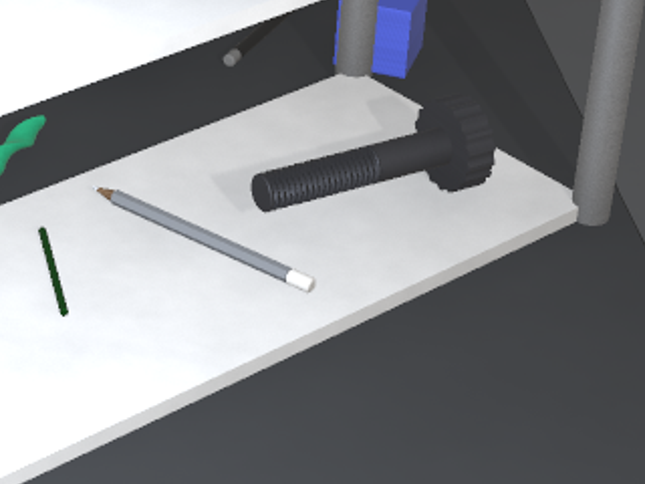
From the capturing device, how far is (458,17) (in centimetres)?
141.9

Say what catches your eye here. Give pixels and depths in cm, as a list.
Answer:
- bolt [434,150]: 121.0 cm

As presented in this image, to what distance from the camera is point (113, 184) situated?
1215mm

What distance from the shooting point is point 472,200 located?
122.7cm

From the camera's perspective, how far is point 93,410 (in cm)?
105.3

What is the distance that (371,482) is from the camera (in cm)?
103.8

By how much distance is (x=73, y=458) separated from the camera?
103.7 cm

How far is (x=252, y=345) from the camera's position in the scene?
110.4cm
